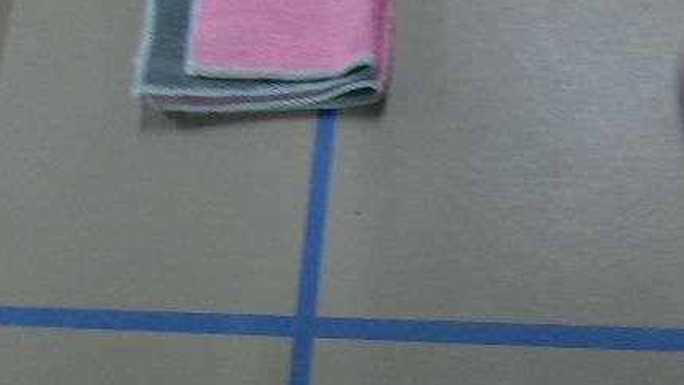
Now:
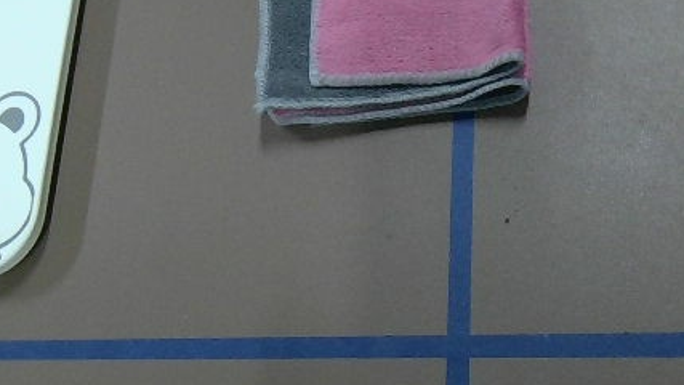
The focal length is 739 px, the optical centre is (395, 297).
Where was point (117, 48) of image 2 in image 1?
[12, 28]
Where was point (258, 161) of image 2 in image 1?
[136, 144]
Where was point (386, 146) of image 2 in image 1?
[254, 137]
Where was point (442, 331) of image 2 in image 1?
[291, 312]
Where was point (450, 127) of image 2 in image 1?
[314, 123]
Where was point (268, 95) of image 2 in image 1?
[146, 82]
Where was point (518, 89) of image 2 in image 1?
[373, 91]
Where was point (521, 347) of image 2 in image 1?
[359, 330]
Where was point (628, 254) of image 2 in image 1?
[461, 249]
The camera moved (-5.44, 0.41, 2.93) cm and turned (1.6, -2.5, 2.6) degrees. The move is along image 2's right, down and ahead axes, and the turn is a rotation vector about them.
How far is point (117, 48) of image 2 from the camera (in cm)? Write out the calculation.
Same point in image 1: (12, 28)
Lens distortion: small
Without the rotation = (12, 28) rotated by (-1.6, 2.5, -2.6) degrees = (44, 73)
Shift in x = 44 - 117 = -73 px
Pixels from centre = 44 - 395 = -351 px
Depth = (focal length * move right - pixels from centre * move ahead) / shift = (739 * (-5.44) - (-351) * 2.93) / (-73) = (-4020.16 - (-1028.43)) / (-73) = -2991.73 / (-73) = 41.0 cm
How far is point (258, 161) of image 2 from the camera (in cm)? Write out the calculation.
Same point in image 1: (136, 144)
Lens distortion: small
Without the rotation = (136, 144) rotated by (-1.6, 2.5, -2.6) degrees = (167, 178)
Shift in x = 167 - 258 = -91 px
Pixels from centre = 167 - 395 = -228 px
Depth = (focal length * move right - pixels from centre * move ahead) / shift = (739 * (-5.44) - (-228) * 2.93) / (-91) = (-4020.16 - (-668.04)) / (-91) = -3352.12 / (-91) = 36.8 cm
